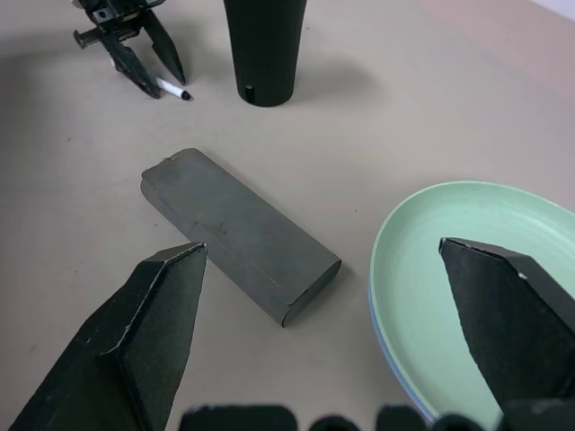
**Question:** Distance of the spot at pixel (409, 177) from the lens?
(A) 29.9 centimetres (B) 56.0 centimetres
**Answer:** A

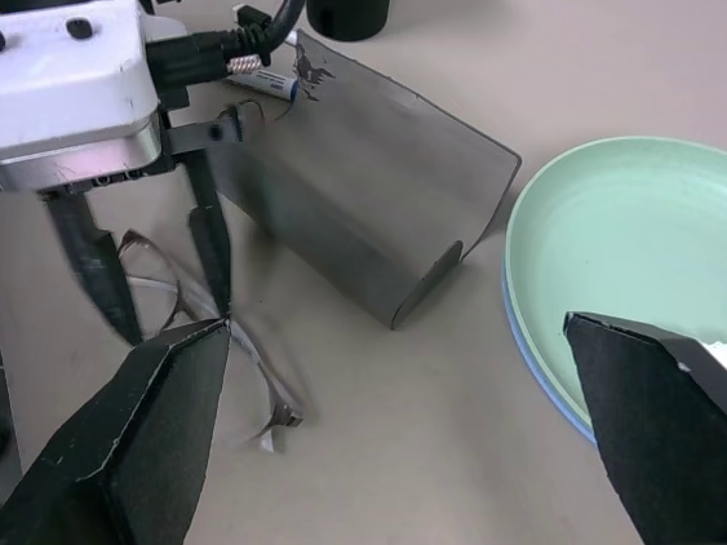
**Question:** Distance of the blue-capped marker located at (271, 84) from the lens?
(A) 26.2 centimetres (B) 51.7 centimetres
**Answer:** A

